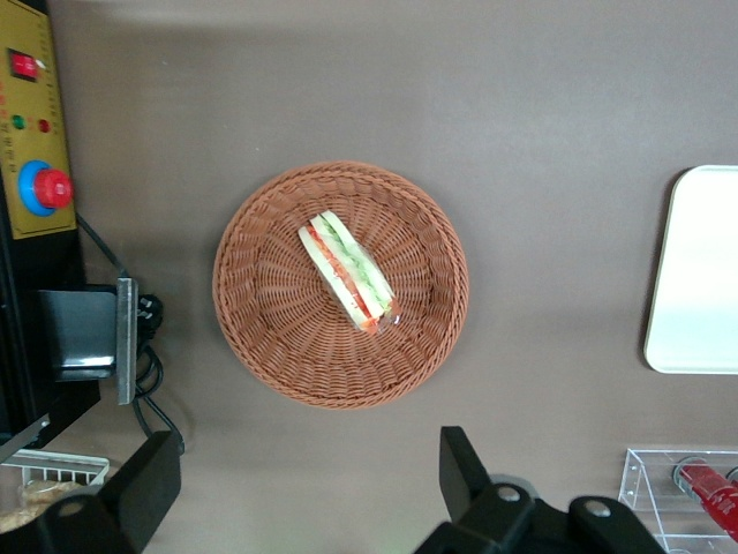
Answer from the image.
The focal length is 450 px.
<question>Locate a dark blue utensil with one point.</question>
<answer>This photo doesn't show any dark blue utensil.</answer>
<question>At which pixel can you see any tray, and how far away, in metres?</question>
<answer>x=695, y=272, 0.55m</answer>
